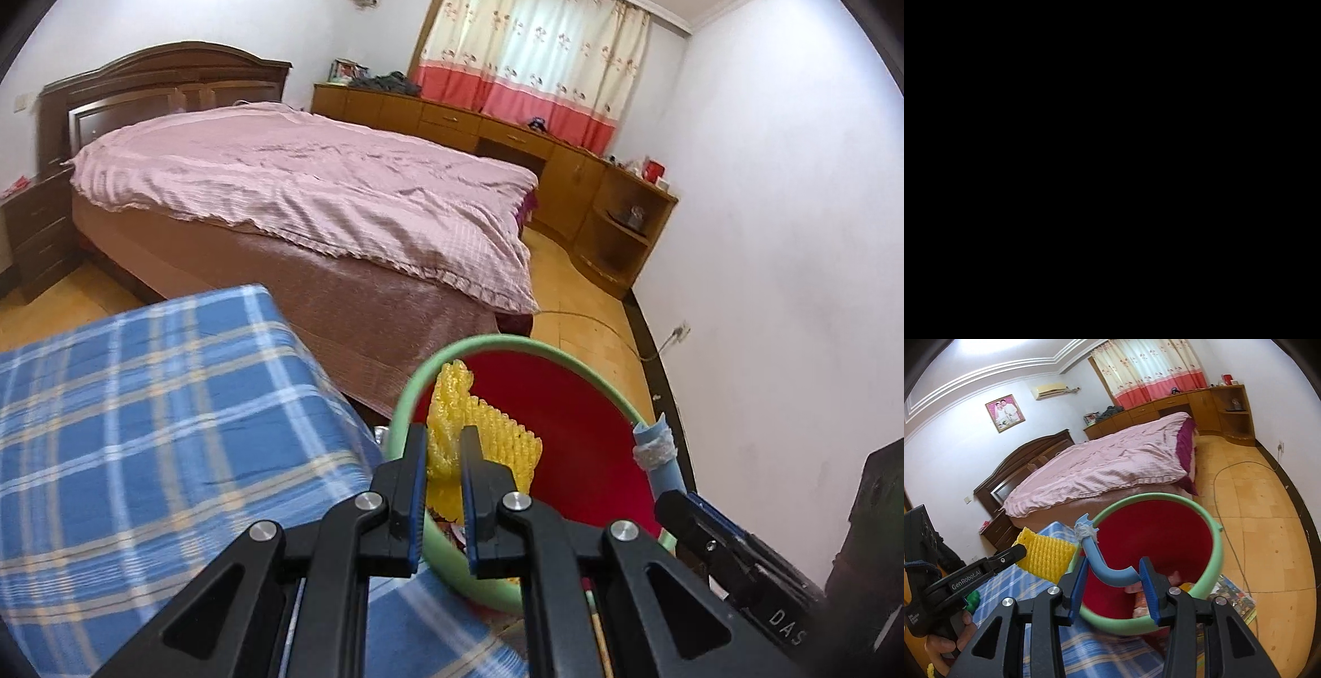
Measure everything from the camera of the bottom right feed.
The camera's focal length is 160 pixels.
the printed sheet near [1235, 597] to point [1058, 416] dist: 11.6ft
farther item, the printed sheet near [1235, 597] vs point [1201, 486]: Point [1201, 486]
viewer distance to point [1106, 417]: 9.0ft
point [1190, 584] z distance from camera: 1.0ft
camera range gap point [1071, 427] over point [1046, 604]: 9.2ft
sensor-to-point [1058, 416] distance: 8.5ft
